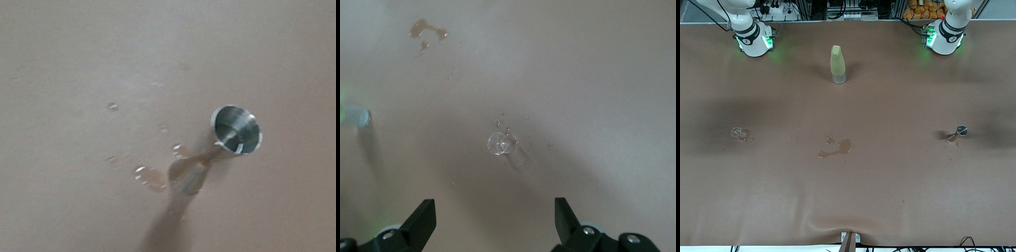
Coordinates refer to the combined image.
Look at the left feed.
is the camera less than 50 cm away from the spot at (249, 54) no
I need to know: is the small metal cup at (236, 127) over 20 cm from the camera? yes
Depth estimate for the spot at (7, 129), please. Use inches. 17.5 in
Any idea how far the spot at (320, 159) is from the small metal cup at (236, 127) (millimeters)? 225 mm
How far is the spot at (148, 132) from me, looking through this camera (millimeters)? 499 mm
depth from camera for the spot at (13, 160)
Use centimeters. 43.4 cm
